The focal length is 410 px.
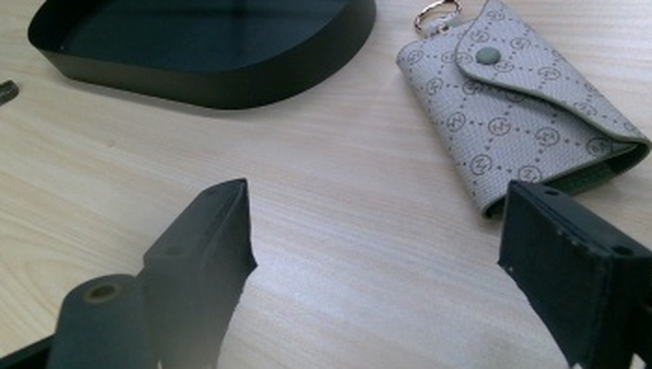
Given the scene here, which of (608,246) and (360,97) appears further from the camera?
(360,97)

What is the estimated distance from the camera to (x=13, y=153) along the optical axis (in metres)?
0.282

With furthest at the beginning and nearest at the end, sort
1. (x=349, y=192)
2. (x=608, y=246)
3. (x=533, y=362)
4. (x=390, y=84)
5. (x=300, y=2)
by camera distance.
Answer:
(x=300, y=2), (x=390, y=84), (x=349, y=192), (x=533, y=362), (x=608, y=246)

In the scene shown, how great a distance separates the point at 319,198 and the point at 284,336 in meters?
0.063

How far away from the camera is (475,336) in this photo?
13.9 centimetres

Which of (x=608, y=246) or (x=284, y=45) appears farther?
(x=284, y=45)

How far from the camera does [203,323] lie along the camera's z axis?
73 mm

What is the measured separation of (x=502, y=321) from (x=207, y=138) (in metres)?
0.178

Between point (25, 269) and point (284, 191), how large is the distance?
143 millimetres

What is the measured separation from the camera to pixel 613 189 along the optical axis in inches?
6.08

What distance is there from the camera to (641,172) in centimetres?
15.5

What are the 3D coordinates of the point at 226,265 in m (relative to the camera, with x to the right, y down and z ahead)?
(-0.020, 0.017, 0.084)

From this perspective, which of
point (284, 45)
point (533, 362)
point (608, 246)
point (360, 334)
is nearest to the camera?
point (608, 246)

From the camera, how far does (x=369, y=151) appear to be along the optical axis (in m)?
0.198

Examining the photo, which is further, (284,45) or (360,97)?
(284,45)

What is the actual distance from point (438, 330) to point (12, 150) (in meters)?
0.303

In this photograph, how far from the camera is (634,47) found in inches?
7.50

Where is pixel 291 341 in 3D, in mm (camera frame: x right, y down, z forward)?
(-13, 60, 156)

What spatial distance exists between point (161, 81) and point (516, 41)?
201mm

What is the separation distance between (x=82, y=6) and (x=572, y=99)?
1.338 feet

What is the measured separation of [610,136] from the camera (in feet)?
0.472

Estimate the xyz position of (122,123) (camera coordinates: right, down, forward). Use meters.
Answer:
(-0.133, -0.040, 0.268)

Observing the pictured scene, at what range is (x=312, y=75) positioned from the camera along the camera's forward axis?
232 mm
